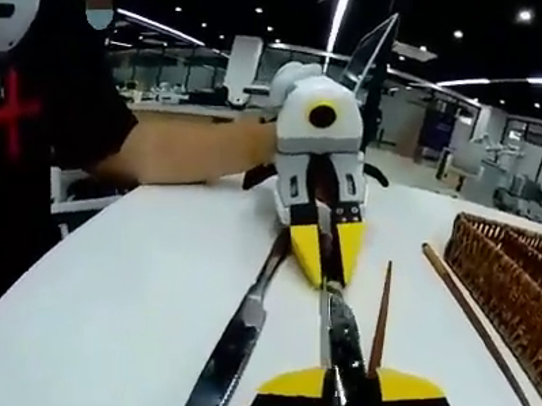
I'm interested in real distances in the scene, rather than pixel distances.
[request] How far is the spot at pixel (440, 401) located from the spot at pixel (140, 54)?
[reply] 7374mm
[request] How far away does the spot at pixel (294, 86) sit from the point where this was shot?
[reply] 251mm
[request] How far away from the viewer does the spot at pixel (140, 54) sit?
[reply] 5620mm
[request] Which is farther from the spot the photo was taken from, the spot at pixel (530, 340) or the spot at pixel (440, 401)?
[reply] the spot at pixel (530, 340)
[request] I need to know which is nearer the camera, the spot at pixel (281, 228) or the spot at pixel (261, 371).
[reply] the spot at pixel (261, 371)
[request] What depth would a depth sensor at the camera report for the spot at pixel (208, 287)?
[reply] 198mm
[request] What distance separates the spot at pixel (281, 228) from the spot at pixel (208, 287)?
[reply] 131mm
